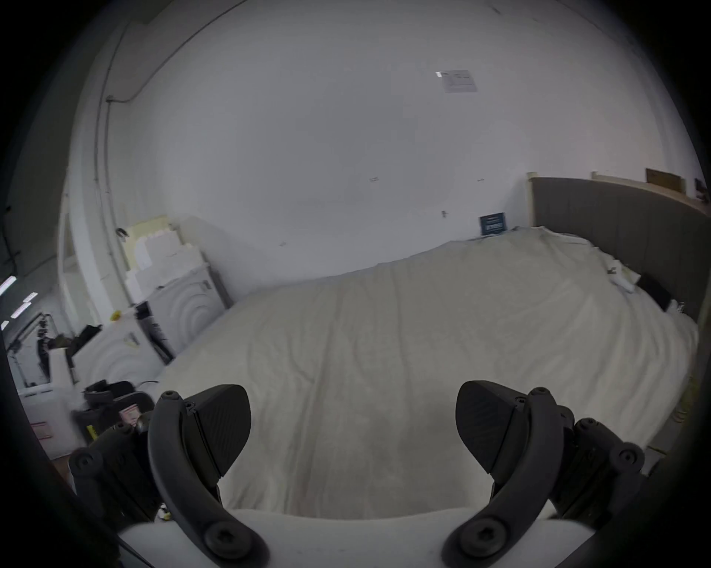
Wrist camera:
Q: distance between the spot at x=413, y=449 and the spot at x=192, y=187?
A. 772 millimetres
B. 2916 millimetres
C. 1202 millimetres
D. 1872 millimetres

D

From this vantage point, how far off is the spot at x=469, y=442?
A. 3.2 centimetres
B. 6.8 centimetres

B

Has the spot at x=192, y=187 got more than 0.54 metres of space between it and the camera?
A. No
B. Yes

B

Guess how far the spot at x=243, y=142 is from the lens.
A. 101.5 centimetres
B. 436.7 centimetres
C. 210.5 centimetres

A

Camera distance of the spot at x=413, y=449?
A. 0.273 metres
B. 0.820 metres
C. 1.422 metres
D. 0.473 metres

A

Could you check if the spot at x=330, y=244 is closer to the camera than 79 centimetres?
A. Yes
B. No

B

